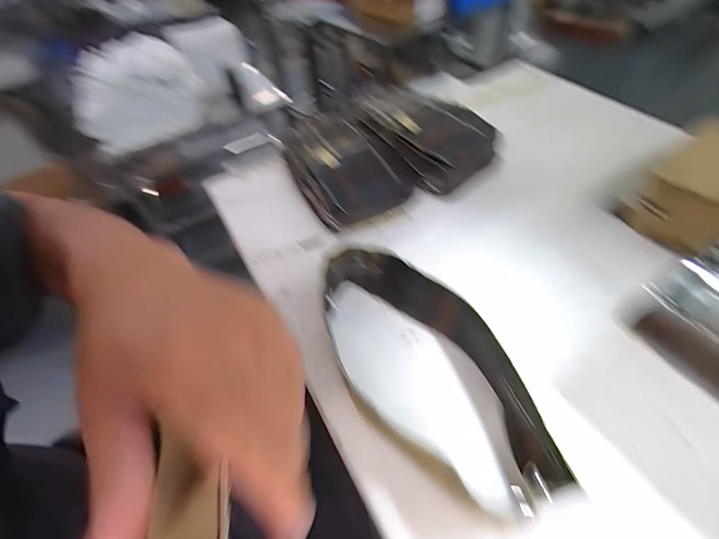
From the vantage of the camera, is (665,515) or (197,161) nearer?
(665,515)

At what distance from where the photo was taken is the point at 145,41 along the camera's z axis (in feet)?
4.229

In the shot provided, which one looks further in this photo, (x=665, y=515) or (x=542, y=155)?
(x=542, y=155)

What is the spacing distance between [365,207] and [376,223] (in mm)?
25

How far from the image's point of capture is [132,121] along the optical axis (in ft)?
4.031

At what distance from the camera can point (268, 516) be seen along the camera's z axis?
13.2 cm

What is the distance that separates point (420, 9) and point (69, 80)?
1.479 meters

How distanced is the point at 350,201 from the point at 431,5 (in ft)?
5.305

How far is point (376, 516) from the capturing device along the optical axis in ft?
0.821

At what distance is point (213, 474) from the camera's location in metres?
0.129

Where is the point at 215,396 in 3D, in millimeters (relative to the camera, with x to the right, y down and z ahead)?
(-58, 51, 134)

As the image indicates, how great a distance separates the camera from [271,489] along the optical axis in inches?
5.21

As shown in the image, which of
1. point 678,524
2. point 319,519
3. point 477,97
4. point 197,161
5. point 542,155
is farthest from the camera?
point 197,161

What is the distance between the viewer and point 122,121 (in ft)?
4.058

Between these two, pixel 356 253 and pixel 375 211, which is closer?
pixel 356 253

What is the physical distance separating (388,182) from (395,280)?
169 mm

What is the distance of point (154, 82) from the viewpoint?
47.74 inches

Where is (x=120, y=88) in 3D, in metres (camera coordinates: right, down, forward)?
(-0.867, -0.656, 1.214)

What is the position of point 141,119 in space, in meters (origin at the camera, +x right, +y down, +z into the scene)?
(-0.794, -0.548, 1.217)

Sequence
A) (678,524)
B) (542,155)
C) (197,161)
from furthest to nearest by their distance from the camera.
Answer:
(197,161) → (542,155) → (678,524)

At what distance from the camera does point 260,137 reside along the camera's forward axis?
6.034 feet

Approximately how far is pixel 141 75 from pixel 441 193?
1318 mm

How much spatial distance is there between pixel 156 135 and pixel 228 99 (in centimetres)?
43.5
